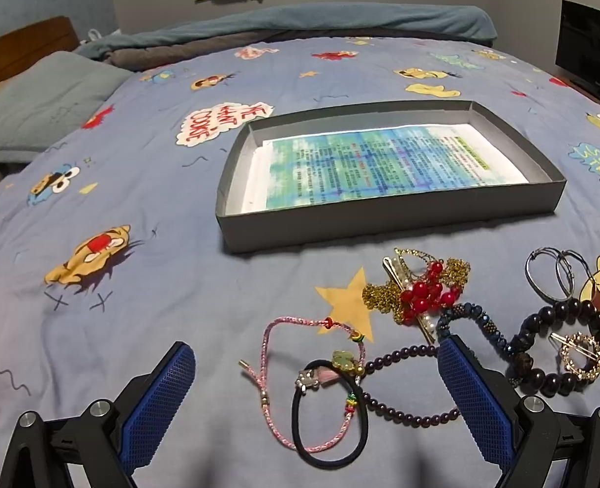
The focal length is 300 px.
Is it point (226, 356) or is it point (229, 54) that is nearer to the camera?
point (226, 356)

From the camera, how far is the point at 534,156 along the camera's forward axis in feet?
0.742

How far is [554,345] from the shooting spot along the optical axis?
0.144 meters

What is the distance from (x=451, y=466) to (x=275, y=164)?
30.7 cm

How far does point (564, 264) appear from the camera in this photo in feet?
0.569

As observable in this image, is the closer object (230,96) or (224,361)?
(224,361)

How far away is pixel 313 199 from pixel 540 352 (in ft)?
0.719

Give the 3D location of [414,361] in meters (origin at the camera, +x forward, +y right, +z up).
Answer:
(0.161, 0.068, -0.070)

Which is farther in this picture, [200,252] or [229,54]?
[229,54]

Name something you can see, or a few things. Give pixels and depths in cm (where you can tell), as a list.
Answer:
- pink cord bracelet [278,337]
- grey shallow box [386,228]: 21.5 cm
- blue cartoon-print cover [72,327]: 18.9 cm

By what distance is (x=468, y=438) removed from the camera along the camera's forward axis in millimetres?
124

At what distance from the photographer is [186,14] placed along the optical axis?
165.7cm

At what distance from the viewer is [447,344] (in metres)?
0.097

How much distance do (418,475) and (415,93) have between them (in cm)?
52.3

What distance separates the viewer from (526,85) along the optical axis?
513 millimetres

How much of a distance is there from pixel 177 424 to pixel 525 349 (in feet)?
0.715

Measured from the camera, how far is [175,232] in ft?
0.842

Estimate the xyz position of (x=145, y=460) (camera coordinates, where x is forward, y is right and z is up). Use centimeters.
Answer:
(6.1, -4.5, -6.0)
